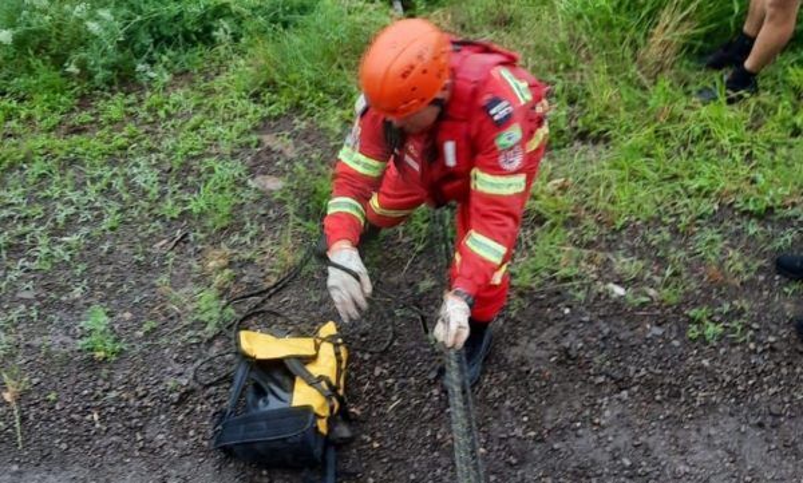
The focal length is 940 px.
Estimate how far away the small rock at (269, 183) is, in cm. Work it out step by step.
Edges: (250, 181), (284, 185)
Actual size ≈ 15.8 cm
Size in the image = √((284 − 250)² + (185 − 181)²) = 34 px
Distance = focal length × actual size ÷ size in the image = 940 × 15.8 ÷ 34 = 436.8 cm
